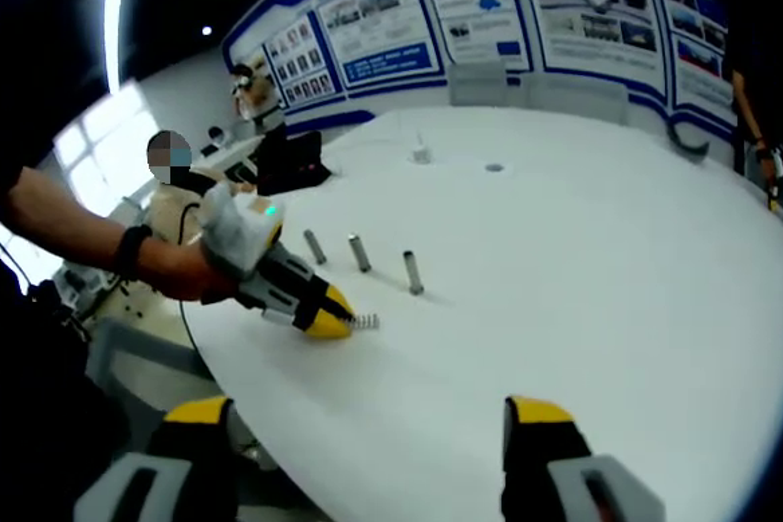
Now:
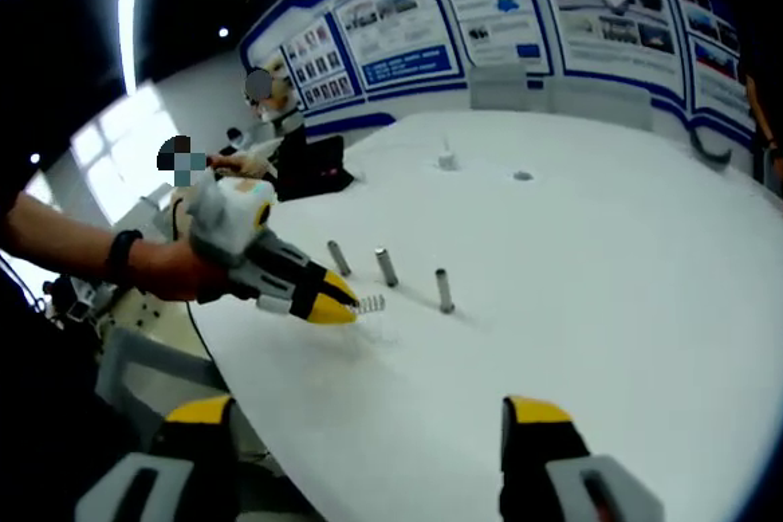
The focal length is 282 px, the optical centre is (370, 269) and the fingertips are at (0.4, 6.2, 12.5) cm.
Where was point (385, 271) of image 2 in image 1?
[358, 257]
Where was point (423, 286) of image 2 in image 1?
[395, 271]
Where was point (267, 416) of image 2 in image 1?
[262, 412]
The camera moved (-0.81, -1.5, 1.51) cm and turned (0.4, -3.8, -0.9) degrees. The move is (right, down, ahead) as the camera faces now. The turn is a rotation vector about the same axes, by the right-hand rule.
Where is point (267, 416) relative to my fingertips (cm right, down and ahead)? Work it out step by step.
Same point in image 1: (262, 412)
Lens distortion: too large to triangulate
Estimated depth ~ 26.8 cm
Right of the camera ~ -11.4 cm
Down from the camera ~ 16.3 cm
From the fingertips = (right, down, depth) - fingertips = (-11.4, 16.3, 26.8) - (0.4, 6.2, 12.5) = (-11.8, 10.1, 14.3) cm
Would closing now pinch that exact spot? no
